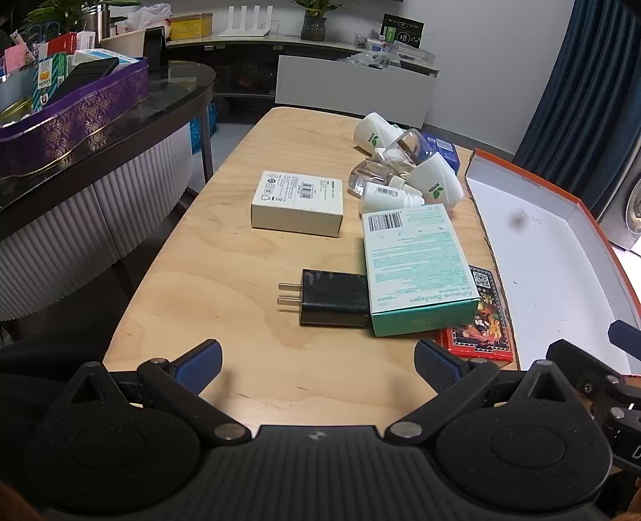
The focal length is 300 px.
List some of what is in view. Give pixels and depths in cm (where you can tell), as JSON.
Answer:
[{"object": "red card box", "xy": [480, 325], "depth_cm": 19.3}, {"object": "wooden table", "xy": [224, 249], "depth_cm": 23.1}, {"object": "white box", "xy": [298, 203], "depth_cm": 23.9}, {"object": "black charger plug", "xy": [332, 297], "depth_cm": 19.0}, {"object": "teal bandage box", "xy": [416, 268], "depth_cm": 19.0}, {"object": "purple tin", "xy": [76, 116]}]

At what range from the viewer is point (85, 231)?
0.969 ft

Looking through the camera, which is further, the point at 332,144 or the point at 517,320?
the point at 332,144

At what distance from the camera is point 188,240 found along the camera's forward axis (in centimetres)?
23.2

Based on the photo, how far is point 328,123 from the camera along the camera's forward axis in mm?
435

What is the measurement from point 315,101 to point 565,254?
1.008 metres

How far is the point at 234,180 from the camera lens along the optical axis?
29.4 cm

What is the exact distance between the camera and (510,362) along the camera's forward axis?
182mm

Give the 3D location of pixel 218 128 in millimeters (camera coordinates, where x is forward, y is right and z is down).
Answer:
(1205, -458, -666)

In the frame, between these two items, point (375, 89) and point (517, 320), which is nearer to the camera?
point (517, 320)

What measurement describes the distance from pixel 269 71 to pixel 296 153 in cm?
101.4

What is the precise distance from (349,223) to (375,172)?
2.65 inches

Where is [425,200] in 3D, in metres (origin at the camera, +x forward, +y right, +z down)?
(0.294, 0.112, -0.077)

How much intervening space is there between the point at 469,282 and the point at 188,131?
0.579m

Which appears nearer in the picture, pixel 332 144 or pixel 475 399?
pixel 475 399

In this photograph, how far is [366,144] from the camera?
36.2 centimetres

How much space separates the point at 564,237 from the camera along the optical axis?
33.6cm

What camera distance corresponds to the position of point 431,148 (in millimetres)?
357
